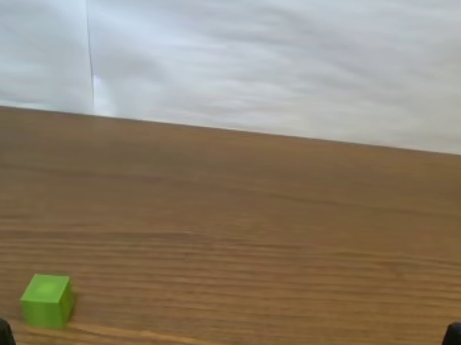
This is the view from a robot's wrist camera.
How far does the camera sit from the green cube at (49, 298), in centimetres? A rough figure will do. Around 30 centimetres.
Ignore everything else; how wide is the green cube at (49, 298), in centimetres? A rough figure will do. I'd estimate 4 centimetres.
